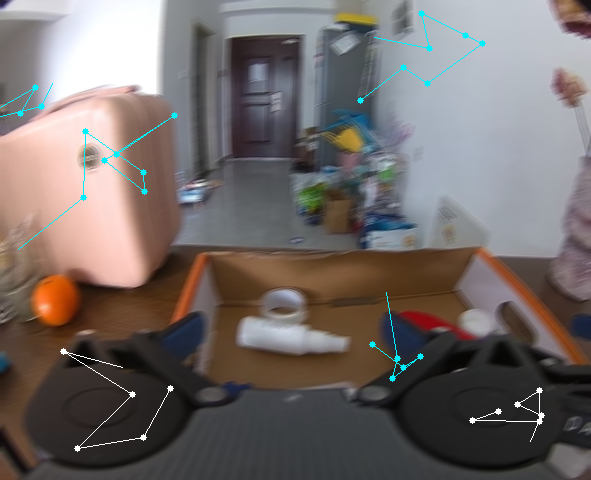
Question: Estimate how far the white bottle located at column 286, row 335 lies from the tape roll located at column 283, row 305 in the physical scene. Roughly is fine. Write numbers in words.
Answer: six centimetres

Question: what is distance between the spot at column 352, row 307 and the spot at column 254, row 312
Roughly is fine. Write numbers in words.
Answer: eleven centimetres

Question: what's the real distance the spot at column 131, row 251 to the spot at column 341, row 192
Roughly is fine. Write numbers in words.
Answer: two hundred twelve centimetres

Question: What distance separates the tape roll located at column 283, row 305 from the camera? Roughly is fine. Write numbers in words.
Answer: twenty-nine centimetres

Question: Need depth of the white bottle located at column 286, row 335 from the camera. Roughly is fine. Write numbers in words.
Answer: twenty-three centimetres

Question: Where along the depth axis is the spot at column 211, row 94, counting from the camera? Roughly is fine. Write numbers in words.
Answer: three hundred twenty-three centimetres

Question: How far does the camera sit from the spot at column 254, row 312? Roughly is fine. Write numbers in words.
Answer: twenty-nine centimetres

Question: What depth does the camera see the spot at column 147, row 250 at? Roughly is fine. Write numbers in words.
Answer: twenty-eight centimetres

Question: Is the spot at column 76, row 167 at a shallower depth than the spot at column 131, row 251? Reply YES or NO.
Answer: YES

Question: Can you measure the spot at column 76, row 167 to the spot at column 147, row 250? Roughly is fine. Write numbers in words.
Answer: thirteen centimetres

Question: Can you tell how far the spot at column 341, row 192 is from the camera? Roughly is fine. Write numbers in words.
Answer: two hundred twenty-six centimetres

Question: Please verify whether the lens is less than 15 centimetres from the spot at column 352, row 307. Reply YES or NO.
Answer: NO

